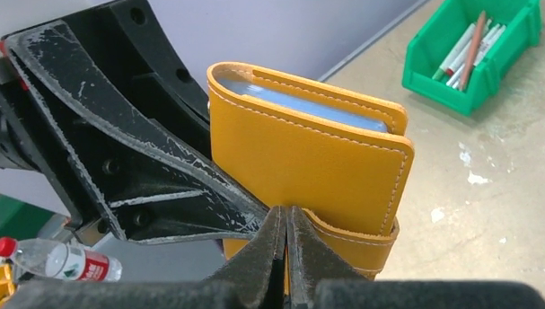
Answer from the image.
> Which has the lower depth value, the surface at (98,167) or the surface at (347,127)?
The surface at (347,127)
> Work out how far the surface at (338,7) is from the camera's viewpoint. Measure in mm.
706 millimeters
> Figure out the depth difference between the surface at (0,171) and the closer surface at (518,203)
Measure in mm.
418 millimeters
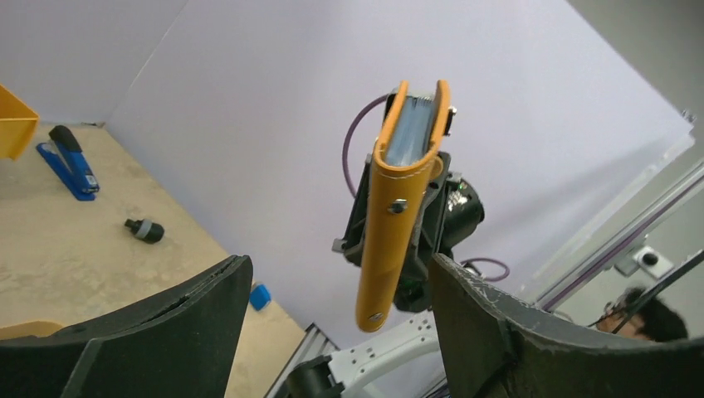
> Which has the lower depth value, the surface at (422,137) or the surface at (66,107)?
The surface at (422,137)
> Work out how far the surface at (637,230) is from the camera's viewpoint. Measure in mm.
653 millimeters
